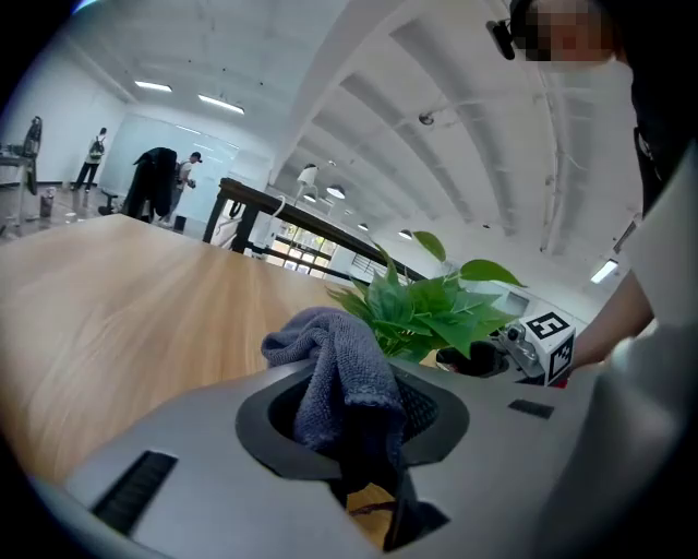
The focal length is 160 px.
Input: Which one is farther, camera-wise: point (254, 274) or point (223, 361)?
Output: point (254, 274)
Input: How far apart, point to point, are point (358, 330) and point (236, 358)? [mm]
Output: 190
Input: Estimate how far point (265, 227) lies from point (254, 274) in the physical scene. [mm]
Output: 360
Input: Assess if point (242, 326) is at a larger distance from the camera than point (236, 358). Answer yes or no.
Output: Yes.
Input: What depth would a depth sensor at the camera report for point (265, 227)? [mm]
Output: 724
